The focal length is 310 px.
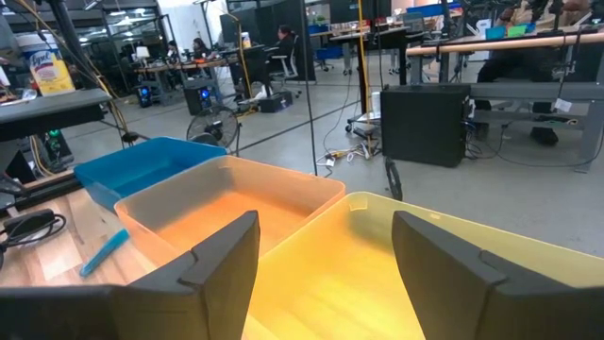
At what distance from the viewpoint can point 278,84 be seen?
582.4cm

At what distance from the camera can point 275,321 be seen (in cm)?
27.6

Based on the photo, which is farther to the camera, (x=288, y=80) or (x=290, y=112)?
(x=288, y=80)

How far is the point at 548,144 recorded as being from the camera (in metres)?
2.416

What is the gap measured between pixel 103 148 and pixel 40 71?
102.84 inches

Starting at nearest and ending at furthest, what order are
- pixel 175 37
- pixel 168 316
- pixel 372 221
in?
pixel 168 316 < pixel 372 221 < pixel 175 37

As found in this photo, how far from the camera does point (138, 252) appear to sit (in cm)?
40.7

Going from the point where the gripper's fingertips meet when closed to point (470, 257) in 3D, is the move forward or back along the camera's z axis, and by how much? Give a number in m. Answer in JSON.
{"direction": "back", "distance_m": 0.038}

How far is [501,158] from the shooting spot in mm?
2352

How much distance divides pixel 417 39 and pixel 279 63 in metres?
2.932

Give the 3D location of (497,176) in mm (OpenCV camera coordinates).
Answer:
(1402, 29, 2135)

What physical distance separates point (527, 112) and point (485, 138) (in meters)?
0.436

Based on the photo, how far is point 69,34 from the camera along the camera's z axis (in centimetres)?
117.2

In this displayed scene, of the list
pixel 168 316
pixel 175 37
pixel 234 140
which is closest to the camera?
pixel 168 316

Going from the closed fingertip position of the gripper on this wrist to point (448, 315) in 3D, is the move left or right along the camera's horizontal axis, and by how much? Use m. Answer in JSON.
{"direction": "right", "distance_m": 0.026}

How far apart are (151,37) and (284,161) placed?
12.623 feet

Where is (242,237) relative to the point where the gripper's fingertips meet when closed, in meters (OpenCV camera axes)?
(-0.025, -0.001, -0.029)

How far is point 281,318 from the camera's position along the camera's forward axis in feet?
0.912

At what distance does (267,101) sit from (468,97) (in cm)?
334.7

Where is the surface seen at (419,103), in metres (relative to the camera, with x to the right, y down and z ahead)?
(0.888, -0.505, 2.241)

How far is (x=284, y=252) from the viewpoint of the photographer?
0.906ft

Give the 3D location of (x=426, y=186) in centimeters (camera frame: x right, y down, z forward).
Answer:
(89.9, 10.2, 215.2)

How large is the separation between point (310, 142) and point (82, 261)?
10.094 feet

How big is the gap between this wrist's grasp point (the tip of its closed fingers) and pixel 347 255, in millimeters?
250

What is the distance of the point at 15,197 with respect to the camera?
1.979 feet
